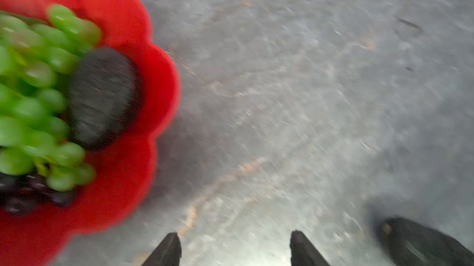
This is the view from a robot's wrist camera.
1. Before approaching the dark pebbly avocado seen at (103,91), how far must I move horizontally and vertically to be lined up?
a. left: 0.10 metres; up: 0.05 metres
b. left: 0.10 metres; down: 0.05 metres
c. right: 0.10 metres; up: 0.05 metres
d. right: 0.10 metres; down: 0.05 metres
a
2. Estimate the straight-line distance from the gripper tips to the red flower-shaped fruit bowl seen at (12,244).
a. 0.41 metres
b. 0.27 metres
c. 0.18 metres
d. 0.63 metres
c
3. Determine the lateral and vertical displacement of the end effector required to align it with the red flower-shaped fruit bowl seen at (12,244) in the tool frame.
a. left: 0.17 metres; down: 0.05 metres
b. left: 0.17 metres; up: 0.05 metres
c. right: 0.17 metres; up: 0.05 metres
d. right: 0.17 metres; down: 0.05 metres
a
